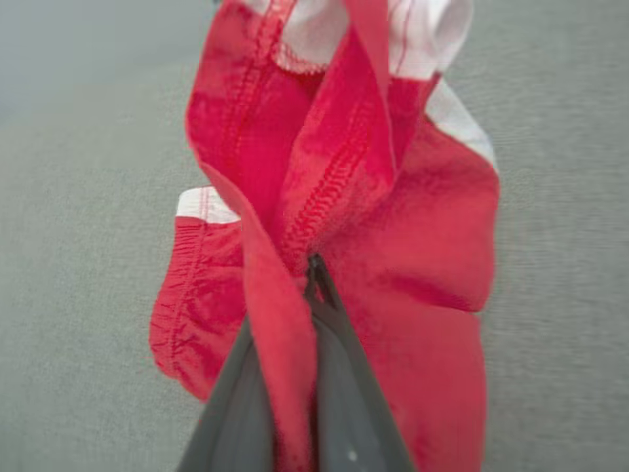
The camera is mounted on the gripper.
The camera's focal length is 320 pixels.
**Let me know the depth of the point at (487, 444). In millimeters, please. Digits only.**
152

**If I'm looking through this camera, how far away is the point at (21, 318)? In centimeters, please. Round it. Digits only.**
27

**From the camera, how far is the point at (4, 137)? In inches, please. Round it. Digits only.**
17

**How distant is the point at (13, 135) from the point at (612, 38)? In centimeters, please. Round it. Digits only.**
65

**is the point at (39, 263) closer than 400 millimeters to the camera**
Yes.

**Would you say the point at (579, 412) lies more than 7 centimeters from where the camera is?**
Yes.

